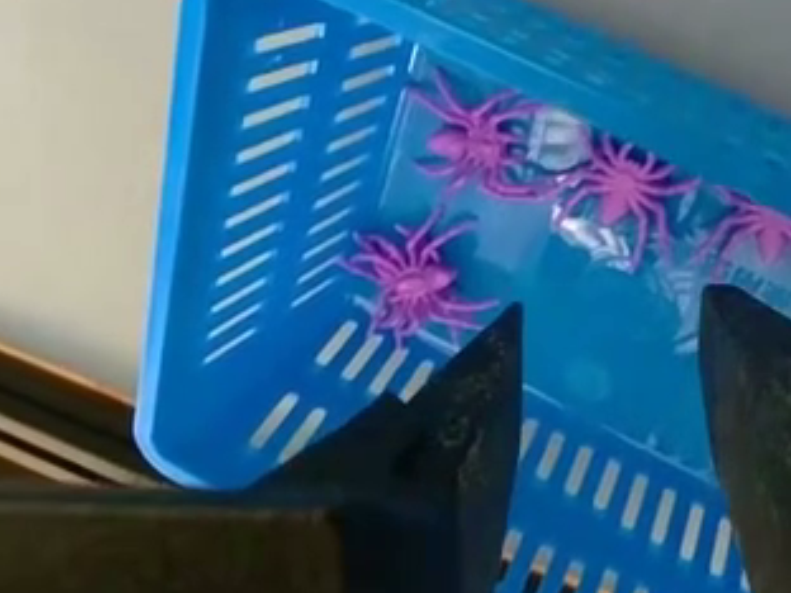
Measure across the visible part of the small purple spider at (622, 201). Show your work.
Physical size ≈ 2.1 cm
Edge pixels: (573, 180), (668, 222)
Apparent size = √((668 − 573)² + (222 − 180)²) = 104 px
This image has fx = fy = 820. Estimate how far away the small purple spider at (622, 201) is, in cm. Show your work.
Distance = focal length × physical size ÷ apparent size = 820 × 2.1 ÷ 104 = 16.6 cm
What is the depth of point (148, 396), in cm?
15.5
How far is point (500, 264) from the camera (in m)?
0.187
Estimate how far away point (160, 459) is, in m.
0.161
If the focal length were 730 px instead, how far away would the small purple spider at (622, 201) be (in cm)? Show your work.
Distance = focal length × physical size ÷ apparent size = 730 × 2.1 ÷ 104 = 14.7 cm
